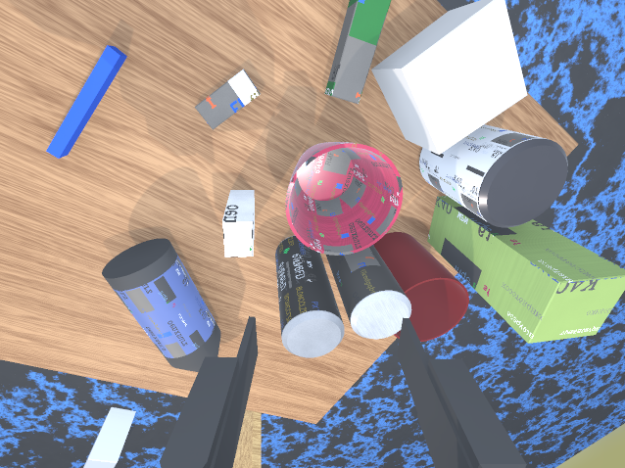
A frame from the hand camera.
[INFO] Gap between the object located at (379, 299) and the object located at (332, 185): 1.2 cm
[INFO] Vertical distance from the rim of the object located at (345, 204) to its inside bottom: 8.3 cm
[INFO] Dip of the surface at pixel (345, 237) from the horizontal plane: 80 degrees
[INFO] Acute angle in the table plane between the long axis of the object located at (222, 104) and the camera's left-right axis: 33 degrees
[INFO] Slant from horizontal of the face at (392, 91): 90 degrees
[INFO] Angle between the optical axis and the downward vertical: 30 degrees
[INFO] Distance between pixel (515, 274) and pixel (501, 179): 8.1 cm
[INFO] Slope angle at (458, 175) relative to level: 90 degrees
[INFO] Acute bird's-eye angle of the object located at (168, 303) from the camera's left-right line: 77 degrees
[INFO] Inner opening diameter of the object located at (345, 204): 9.2 cm
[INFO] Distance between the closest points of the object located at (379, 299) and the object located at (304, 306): 0.6 cm
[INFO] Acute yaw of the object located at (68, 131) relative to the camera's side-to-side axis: 47 degrees
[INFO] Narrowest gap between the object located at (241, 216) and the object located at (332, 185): 3.0 cm
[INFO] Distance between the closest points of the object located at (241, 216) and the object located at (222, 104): 6.1 cm
